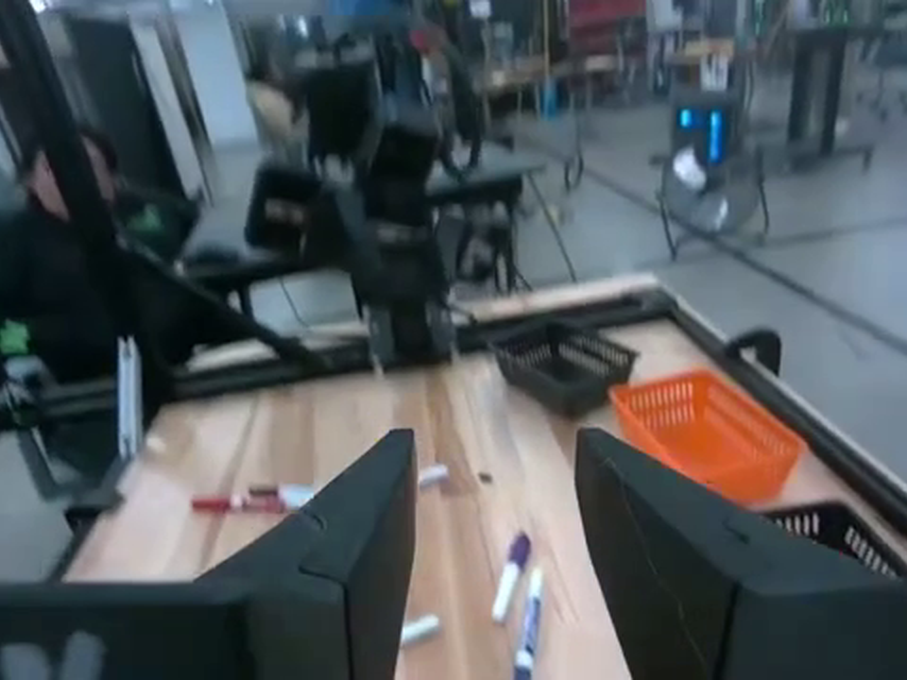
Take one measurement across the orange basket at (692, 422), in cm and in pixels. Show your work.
Physical size ≈ 16.3 cm
Opposite edges: (633, 386), (786, 476)
Size in the image = √((786 - 633)² + (476 - 386)²) = 178 px
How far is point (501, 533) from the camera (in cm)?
54.8
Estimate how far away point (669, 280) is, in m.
3.051
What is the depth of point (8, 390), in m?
0.861
